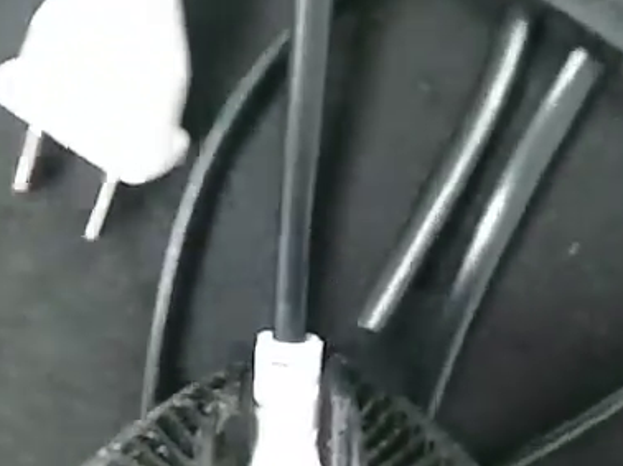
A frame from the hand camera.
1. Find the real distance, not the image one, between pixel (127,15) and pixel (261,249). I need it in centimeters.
3.8 cm
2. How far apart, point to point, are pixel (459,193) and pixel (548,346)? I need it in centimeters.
2.8 cm
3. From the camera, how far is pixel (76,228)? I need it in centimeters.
11.4 cm
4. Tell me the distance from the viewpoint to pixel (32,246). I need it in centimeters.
11.5 cm
